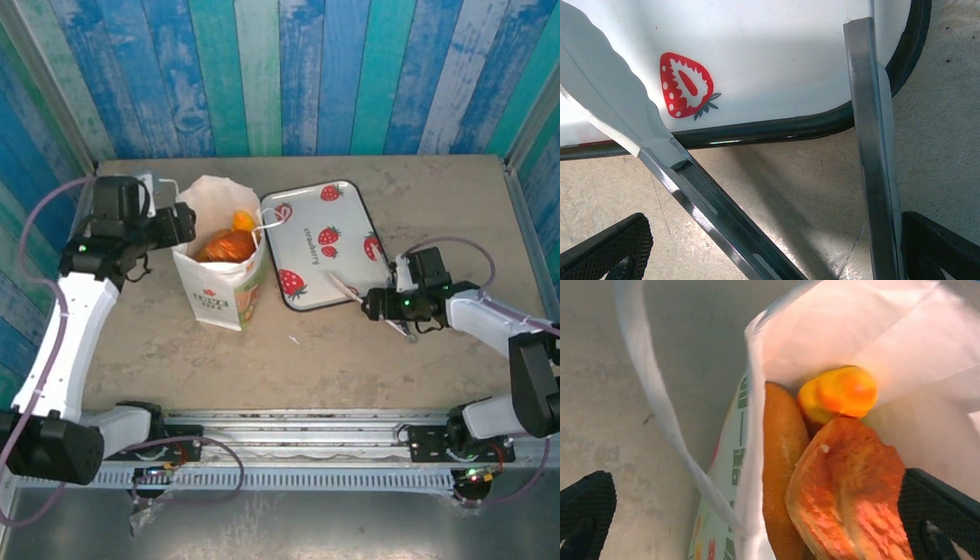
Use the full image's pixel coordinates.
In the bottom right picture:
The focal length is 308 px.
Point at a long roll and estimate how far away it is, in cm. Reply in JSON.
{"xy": [782, 451], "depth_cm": 23.3}
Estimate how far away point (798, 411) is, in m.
0.279
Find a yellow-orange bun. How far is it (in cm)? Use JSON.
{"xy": [846, 392], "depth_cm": 24.8}
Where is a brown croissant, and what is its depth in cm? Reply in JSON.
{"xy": [851, 502], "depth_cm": 17.6}
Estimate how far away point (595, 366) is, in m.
0.355
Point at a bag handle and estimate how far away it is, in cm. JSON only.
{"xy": [636, 332], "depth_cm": 38.1}
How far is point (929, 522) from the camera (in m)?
0.080
